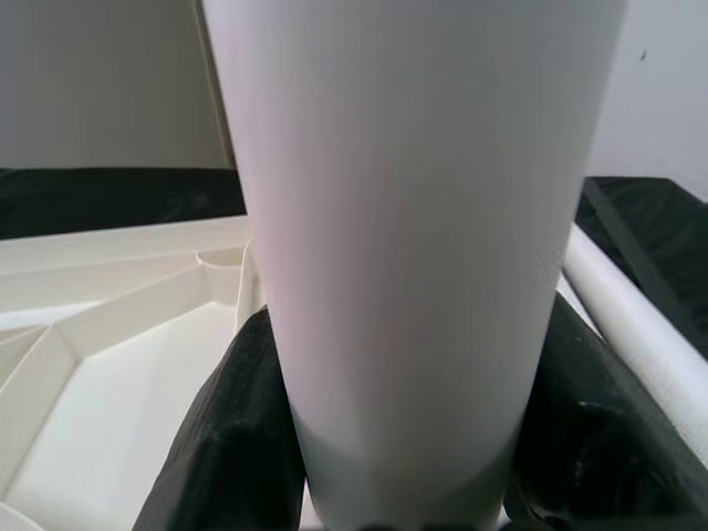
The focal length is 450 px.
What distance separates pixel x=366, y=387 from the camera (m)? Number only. 0.053
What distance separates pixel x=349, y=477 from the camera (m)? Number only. 0.061
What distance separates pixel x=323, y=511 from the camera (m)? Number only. 0.069
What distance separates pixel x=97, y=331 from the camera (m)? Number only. 0.293
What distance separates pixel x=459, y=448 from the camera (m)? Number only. 0.057
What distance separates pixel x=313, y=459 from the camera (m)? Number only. 0.064
